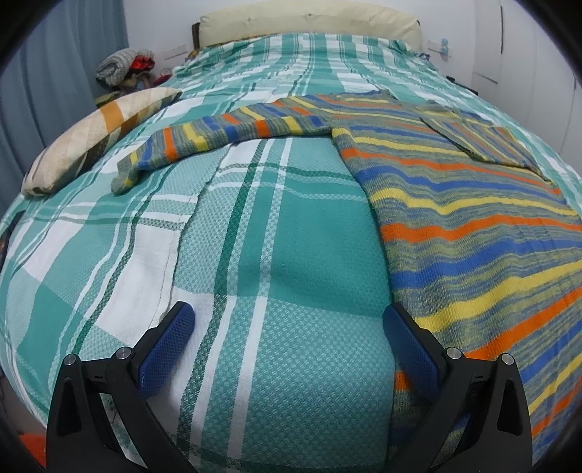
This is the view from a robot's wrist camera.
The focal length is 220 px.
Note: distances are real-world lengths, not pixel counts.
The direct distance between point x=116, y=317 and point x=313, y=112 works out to 0.277m.
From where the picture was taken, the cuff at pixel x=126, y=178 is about 0.173m away.
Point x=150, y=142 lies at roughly 0.214m from the camera.
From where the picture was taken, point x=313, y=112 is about 0.241m away.
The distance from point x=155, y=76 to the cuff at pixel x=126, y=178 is 2.094m.
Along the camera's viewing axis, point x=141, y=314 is 0.088m out.
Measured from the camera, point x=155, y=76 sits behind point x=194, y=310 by 1.243m.
